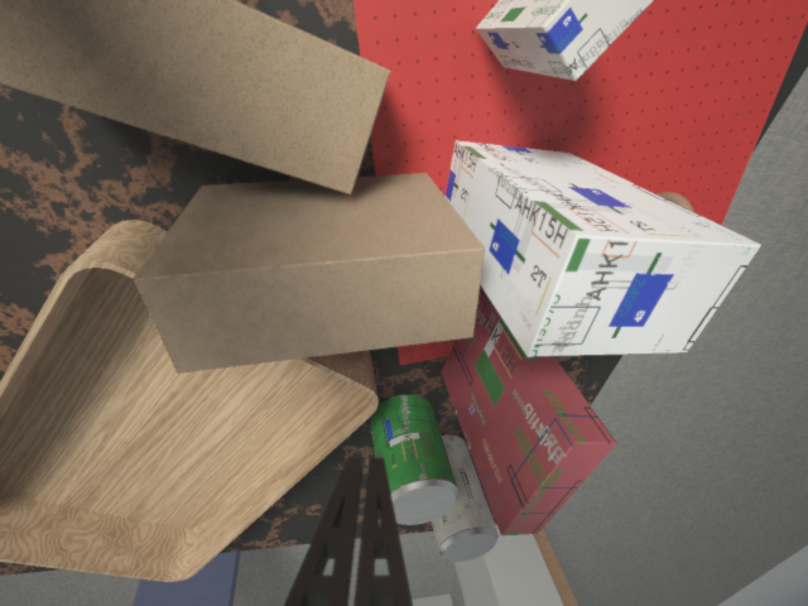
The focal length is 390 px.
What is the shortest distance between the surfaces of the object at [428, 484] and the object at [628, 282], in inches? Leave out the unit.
7.9
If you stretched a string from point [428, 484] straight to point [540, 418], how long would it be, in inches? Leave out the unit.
5.5
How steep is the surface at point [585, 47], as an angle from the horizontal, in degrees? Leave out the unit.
0
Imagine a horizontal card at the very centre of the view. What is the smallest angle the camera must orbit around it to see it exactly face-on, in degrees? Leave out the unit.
36
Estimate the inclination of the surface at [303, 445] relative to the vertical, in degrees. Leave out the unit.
0
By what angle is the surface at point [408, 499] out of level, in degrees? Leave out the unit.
1
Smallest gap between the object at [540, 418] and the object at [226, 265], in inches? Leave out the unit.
3.0
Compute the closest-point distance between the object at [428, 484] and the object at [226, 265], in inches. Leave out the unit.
7.2
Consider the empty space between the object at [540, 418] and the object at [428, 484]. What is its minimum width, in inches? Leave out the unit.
1.5
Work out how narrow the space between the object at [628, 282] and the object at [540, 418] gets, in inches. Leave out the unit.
2.6
